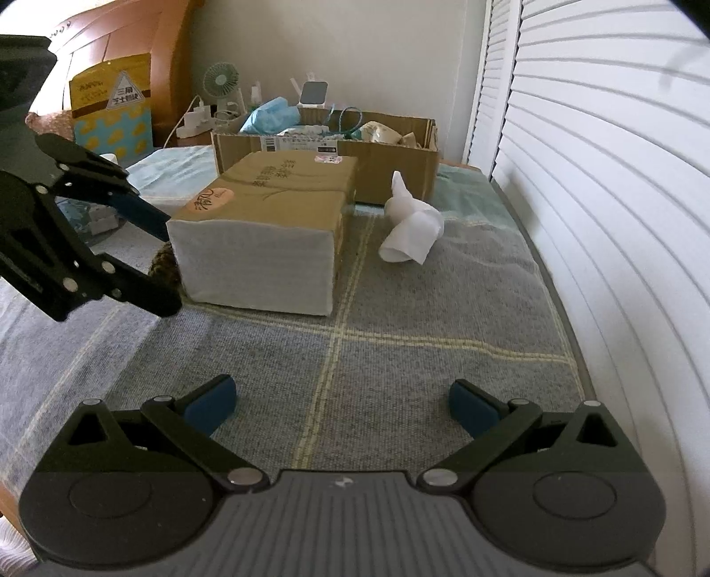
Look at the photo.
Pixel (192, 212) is two inches above the table.
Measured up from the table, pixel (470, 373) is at zero inches.
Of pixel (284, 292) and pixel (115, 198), pixel (284, 292) is lower.
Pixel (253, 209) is two inches above the table.
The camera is five inches above the table.
